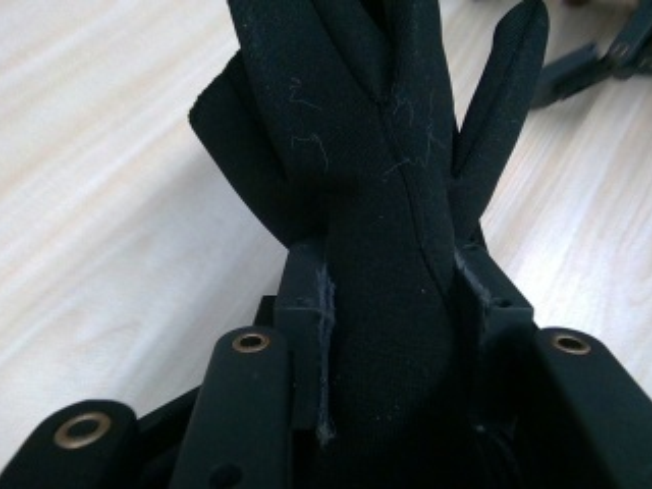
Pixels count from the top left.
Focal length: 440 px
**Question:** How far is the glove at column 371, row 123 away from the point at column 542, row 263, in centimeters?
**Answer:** 14.7 cm

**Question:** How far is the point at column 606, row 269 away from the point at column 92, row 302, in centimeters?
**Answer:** 22.5 cm

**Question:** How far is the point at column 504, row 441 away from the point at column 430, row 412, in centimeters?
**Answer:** 1.5 cm

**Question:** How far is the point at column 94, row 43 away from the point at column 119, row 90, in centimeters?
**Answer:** 3.2 cm

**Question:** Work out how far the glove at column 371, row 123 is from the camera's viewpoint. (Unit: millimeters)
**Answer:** 90 mm

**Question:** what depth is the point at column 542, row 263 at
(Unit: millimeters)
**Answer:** 200 mm

